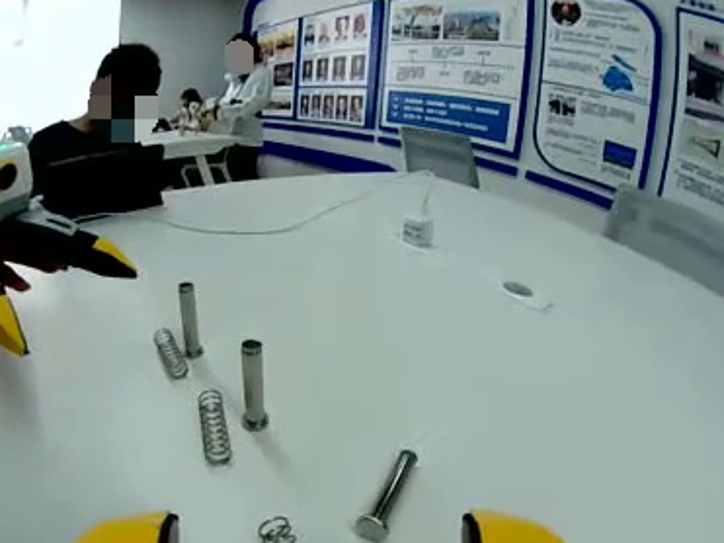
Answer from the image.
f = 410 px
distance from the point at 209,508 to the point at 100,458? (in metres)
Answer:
Roughly 0.077 m.
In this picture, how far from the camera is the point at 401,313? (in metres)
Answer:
Roughly 0.390 m.
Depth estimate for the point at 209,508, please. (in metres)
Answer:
Roughly 0.169 m.
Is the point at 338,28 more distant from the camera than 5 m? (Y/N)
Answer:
N.
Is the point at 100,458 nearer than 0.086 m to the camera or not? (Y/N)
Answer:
N.
